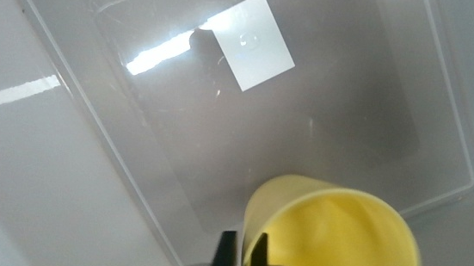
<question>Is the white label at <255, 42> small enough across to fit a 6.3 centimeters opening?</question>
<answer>Yes.</answer>
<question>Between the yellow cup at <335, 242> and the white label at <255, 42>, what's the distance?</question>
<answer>It comes to 12.9 centimeters.</answer>
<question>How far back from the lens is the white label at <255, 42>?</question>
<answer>Its depth is about 19.4 centimeters.</answer>
